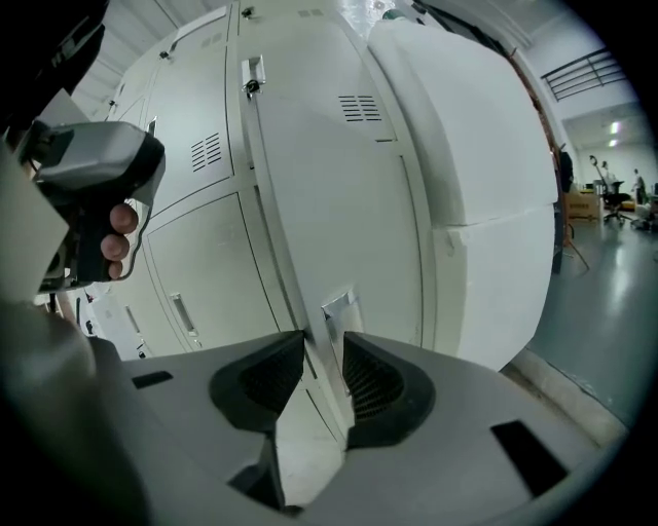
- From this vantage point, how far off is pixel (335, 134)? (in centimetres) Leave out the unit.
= 18.7
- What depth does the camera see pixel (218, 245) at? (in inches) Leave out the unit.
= 9.4
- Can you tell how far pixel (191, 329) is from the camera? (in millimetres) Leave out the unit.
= 266
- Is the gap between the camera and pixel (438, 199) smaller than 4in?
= No
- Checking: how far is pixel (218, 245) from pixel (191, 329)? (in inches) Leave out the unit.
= 8.6
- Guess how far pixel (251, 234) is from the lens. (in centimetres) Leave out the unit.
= 24.0
